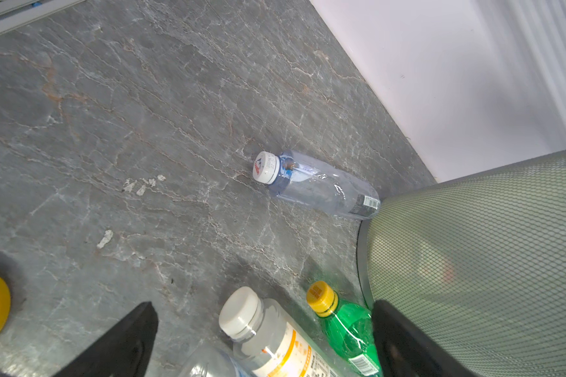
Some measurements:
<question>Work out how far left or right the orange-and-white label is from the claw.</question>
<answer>Right: 3.4 centimetres</answer>
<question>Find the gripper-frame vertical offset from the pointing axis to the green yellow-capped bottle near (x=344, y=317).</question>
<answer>Down: 13.6 centimetres</answer>
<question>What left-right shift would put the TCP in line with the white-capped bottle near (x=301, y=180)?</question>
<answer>Right: 4.9 centimetres</answer>
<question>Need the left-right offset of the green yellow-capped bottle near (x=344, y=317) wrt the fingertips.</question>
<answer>Right: 9.6 centimetres</answer>
